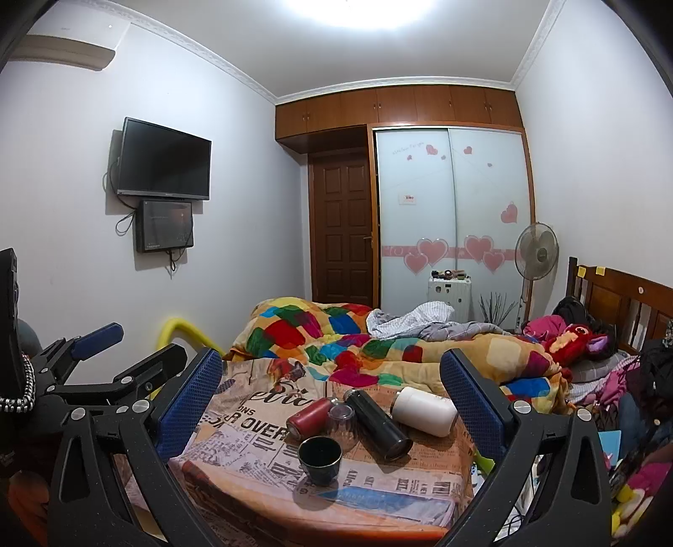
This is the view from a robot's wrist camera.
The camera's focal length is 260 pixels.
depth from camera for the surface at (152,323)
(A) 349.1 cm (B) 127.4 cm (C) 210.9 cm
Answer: B
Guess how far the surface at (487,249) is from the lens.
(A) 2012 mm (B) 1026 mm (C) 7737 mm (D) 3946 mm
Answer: A
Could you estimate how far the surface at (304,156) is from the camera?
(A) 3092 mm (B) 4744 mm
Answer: A
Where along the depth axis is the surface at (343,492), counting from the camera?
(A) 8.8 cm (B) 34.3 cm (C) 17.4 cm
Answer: B
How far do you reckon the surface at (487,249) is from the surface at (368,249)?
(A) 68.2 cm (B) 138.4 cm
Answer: B
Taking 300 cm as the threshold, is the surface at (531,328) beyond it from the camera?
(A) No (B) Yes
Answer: A
